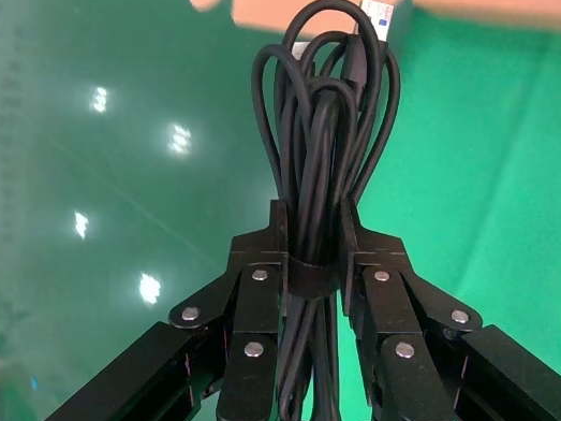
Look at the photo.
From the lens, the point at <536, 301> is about 331 millimeters away.
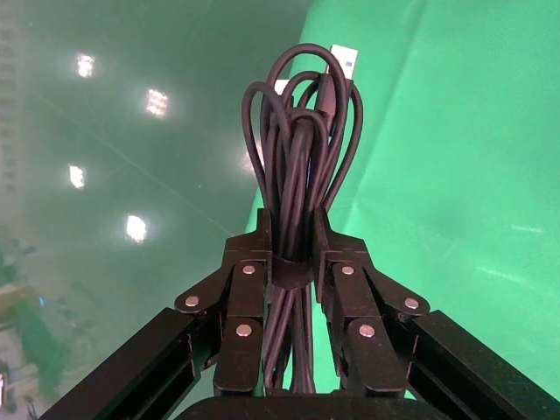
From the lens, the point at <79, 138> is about 642 millimeters away.
